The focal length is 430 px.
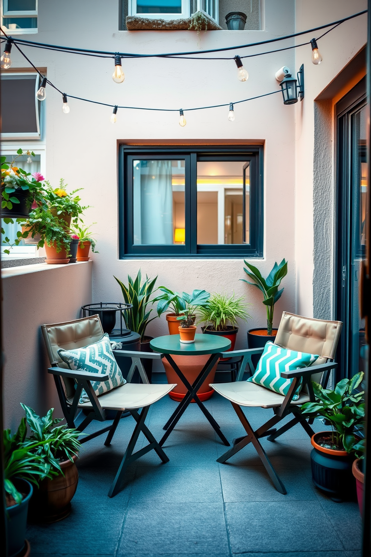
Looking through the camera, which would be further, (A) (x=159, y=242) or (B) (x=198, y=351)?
(A) (x=159, y=242)

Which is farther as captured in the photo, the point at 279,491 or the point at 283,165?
the point at 283,165

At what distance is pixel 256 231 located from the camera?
15.7 feet

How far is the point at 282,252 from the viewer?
15.2ft

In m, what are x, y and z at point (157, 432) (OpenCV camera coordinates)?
(-0.22, 1.21, 3.34)

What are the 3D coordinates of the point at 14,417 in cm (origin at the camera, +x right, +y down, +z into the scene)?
(-98, 79, 244)

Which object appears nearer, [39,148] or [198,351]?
[198,351]

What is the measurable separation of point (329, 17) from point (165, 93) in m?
1.87

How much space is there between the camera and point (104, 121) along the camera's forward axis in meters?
4.55

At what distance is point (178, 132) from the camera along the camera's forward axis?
4551 millimetres

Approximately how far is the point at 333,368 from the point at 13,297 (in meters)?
2.00

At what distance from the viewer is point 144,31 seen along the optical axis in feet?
14.9

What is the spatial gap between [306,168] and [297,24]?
1.59 metres

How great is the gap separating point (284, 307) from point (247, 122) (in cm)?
201

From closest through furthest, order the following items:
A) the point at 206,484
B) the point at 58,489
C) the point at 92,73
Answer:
1. the point at 58,489
2. the point at 206,484
3. the point at 92,73

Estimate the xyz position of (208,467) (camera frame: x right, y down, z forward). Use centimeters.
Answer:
(15, 124, 281)

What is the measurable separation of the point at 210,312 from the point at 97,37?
10.3 ft

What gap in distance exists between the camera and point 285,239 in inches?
182

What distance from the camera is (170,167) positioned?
4887 millimetres

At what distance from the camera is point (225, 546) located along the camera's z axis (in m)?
2.04

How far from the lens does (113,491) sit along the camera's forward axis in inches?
97.4

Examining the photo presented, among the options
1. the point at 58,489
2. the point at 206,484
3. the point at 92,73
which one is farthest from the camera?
the point at 92,73

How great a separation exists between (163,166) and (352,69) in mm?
2373
